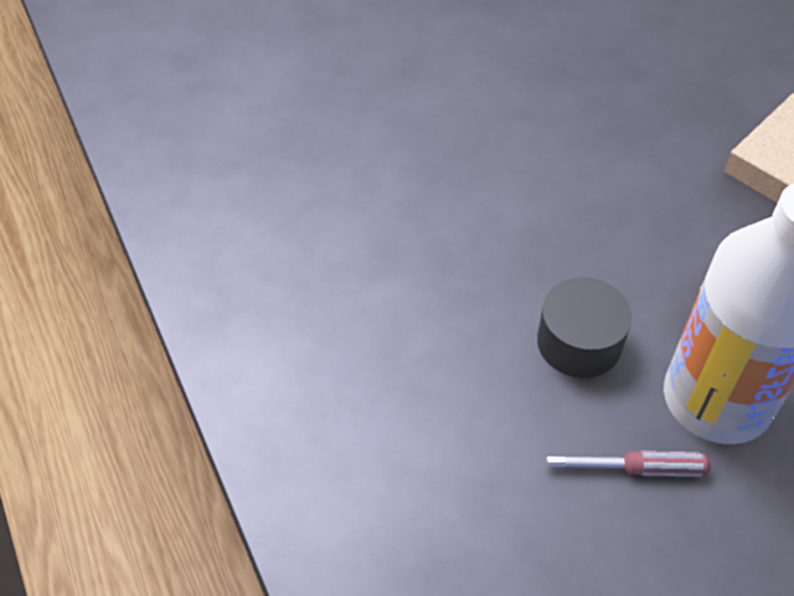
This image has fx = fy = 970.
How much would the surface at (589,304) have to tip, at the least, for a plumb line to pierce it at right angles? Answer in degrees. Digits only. 0
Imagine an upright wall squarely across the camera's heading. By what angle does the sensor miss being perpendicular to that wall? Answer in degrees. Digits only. 36
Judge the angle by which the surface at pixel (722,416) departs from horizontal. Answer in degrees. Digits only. 90
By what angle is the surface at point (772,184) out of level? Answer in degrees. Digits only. 89
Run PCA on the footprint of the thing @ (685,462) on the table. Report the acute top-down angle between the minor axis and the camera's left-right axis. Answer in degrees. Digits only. 88
